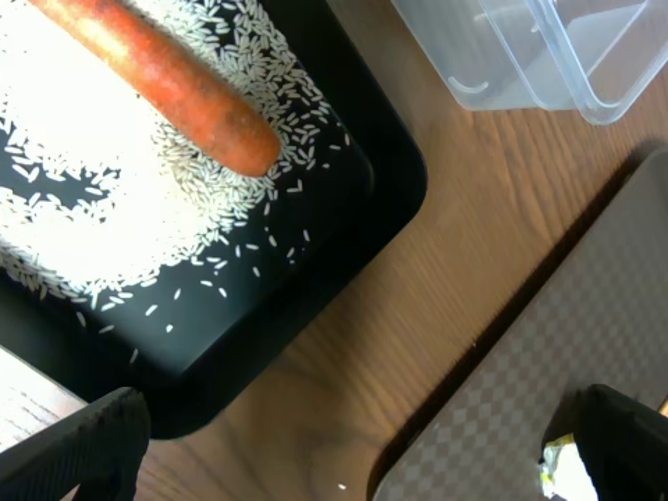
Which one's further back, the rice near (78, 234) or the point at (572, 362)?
I'd go with the point at (572, 362).
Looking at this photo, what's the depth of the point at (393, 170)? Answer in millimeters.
Roughly 250 mm.
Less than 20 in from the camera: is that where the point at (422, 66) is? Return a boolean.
True
